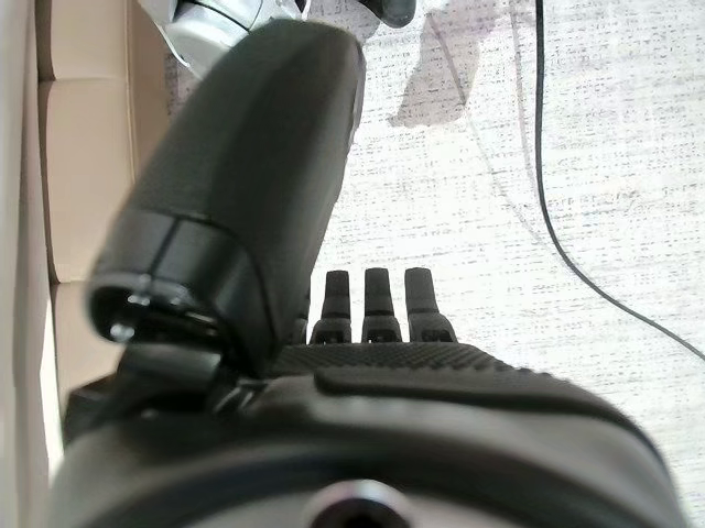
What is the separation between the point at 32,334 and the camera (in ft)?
1.186

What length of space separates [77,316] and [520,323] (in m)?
0.686

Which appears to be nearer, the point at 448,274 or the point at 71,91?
the point at 71,91

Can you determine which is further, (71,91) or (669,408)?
(669,408)

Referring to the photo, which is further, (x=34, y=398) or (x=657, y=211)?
(x=657, y=211)

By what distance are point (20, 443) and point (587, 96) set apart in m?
0.919

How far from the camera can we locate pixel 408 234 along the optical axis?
60.9 centimetres

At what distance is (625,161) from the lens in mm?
561

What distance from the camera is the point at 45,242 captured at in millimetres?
378

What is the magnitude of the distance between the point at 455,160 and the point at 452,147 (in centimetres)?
2.2

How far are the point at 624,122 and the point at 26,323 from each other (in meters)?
0.894

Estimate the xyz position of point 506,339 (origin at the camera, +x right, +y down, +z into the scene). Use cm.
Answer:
(33.2, 14.1, 61.3)

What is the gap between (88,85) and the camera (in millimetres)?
414

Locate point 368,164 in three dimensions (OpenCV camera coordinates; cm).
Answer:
(7.8, -17.8, 60.0)

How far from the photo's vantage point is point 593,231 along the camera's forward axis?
57.9 cm

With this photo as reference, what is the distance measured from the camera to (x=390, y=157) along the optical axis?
0.596 m

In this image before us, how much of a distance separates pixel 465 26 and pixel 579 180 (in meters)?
0.324

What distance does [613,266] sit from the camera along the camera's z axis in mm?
584

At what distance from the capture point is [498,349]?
616 mm

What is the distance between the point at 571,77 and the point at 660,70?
148 mm

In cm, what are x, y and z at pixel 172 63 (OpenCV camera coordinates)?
(-22.6, -29.5, 49.4)
